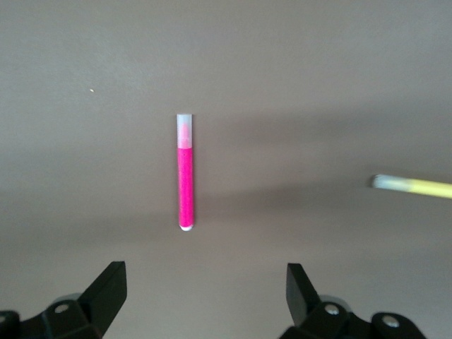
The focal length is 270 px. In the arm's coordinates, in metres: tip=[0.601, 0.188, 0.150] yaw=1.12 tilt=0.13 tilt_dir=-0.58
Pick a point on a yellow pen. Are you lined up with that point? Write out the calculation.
Yellow pen: pixel (413, 185)
Going straight down, the gripper lands at: (219, 189)
Gap right in the picture ≈ 0.219 m
Gap up in the picture ≈ 0.005 m
Picture right, in the arm's axes = (cos(yaw), sin(yaw)) = (cos(1.12), sin(1.12)) = (0.436, 0.900)
Picture up, in the arm's axes = (-sin(yaw), cos(yaw)) = (-0.900, 0.436)
Move = gap right * picture right + gap up * picture up = 0.219 * (0.436, 0.900) + 0.005 * (-0.900, 0.436) = (0.091, 0.199) m
Target = tip + move = (0.601, 0.188) + (0.091, 0.199) = (0.692, 0.387) m
Distance to move = sqrt(0.091^2 + 0.199^2) = 0.219 m
Lined up (within 0.02 m)? 0.219 >= 0.02, so no
